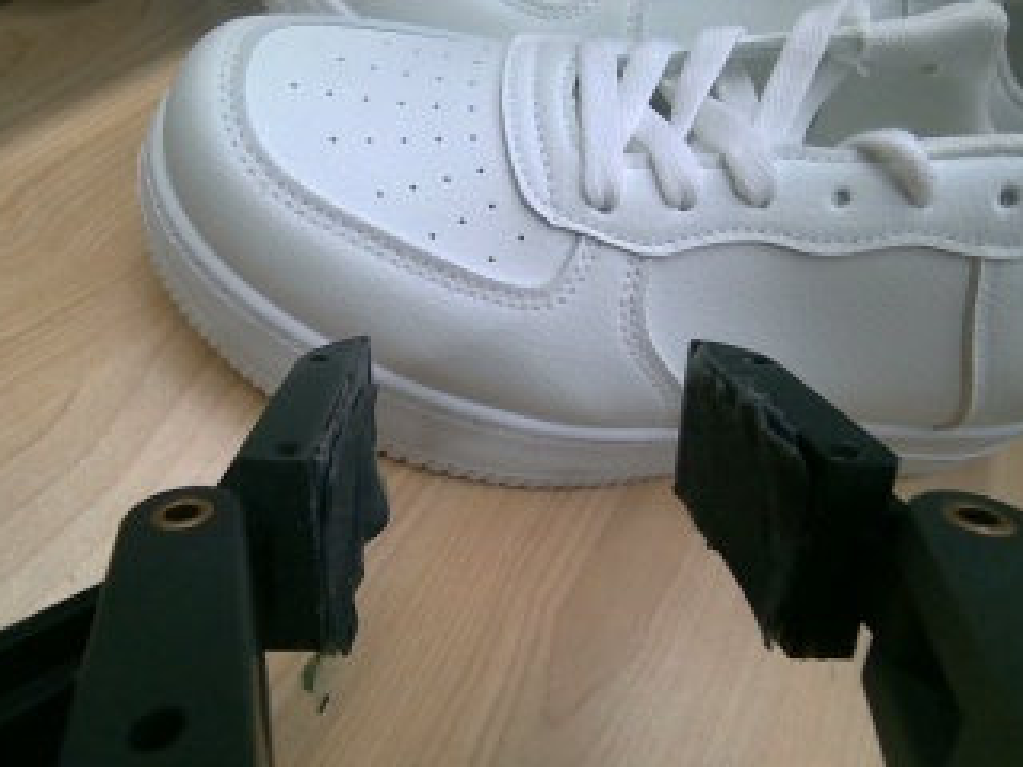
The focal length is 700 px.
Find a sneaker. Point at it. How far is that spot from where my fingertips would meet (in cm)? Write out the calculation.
Where the fingertips would meet: at (522, 396), depth ≈ 11.2 cm
Sneaker: at (429, 190), depth ≈ 14.1 cm
Forward = object depth - fingertip depth = 14.1 - 11.2 = 2.9 cm
Right of the fingertips ≈ -1.6 cm
Down from the fingertips ≈ -4.1 cm
Total distance = sqrt(forward^2 + right^2 + down^2) = sqrt(2.9^2 + (-1.6)^2 + (-4.1)^2) = 5.3 cm
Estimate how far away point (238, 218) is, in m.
0.136
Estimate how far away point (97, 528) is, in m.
0.144
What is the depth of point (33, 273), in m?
0.165
